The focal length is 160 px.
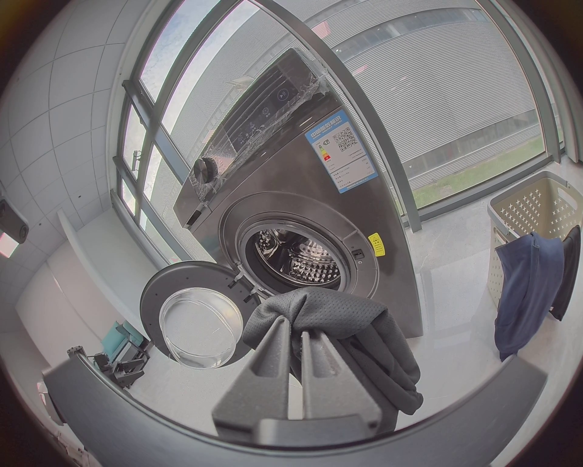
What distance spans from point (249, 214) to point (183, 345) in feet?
1.754

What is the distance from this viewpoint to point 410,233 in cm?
85.7

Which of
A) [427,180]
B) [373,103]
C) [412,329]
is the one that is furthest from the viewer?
[427,180]

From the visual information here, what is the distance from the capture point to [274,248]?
0.791 metres

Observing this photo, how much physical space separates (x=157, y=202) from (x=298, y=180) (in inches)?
106.85

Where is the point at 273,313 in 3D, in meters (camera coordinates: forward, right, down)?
(0.091, -0.011, 0.050)

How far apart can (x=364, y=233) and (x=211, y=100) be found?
1.424 m

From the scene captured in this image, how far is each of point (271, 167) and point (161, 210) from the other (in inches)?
107.01

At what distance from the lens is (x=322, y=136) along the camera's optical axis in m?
0.211

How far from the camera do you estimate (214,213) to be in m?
0.402

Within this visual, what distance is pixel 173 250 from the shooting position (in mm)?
2337

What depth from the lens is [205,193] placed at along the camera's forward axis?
1.182 ft

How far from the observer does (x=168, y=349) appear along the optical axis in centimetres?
41.3

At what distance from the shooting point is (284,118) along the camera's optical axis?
8.10 inches

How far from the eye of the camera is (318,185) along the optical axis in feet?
0.849

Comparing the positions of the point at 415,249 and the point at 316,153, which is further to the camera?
the point at 415,249

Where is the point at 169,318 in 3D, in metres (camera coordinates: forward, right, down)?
(0.407, -0.415, 0.290)

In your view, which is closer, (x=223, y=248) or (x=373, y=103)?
(x=223, y=248)

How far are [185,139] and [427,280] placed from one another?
6.825 feet

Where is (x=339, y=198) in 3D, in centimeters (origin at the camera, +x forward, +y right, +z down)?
(25.7, 8.1, -5.9)

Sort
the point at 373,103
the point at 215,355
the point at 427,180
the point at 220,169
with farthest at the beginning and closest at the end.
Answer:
1. the point at 427,180
2. the point at 373,103
3. the point at 215,355
4. the point at 220,169

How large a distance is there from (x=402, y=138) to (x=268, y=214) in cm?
94.6

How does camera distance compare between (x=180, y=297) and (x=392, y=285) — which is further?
(x=180, y=297)
